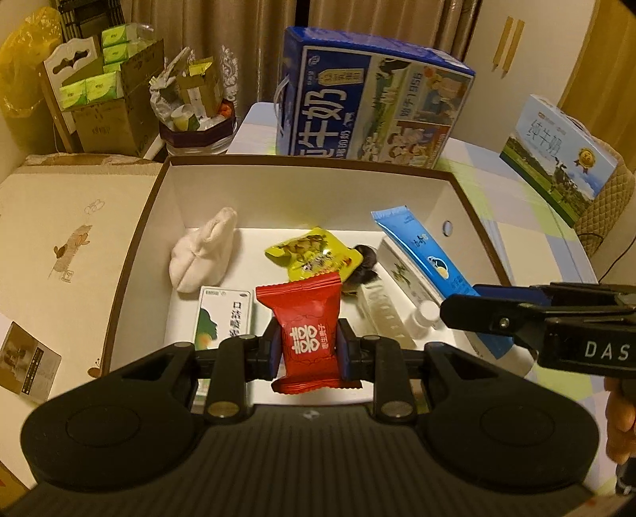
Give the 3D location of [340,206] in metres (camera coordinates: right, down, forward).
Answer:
(0.036, -0.057, 0.369)

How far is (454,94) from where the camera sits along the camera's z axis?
374mm

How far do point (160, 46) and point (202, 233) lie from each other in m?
1.165

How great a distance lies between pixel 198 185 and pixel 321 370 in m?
0.265

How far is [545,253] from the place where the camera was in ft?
1.460

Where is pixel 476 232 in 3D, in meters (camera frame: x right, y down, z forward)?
(0.183, -0.022, 0.291)

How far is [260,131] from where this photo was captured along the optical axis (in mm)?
542

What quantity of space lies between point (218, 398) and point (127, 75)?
108.7 cm

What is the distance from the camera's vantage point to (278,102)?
0.412 metres

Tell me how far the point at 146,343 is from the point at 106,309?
1.537 feet

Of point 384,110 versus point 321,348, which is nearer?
point 321,348

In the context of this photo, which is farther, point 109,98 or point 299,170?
point 109,98

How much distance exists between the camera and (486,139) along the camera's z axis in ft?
3.164

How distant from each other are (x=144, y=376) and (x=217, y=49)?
1680 millimetres

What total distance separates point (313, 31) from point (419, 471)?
43.1 centimetres

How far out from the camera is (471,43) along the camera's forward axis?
0.986m

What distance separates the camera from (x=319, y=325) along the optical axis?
0.145 m

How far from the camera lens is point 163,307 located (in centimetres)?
28.5

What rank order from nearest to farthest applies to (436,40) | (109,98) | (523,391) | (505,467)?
(505,467), (523,391), (109,98), (436,40)

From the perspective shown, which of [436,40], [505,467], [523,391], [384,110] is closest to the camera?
[505,467]

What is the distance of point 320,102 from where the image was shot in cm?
35.5

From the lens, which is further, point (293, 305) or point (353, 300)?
point (353, 300)

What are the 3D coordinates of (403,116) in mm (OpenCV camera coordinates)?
(139, -204, 398)
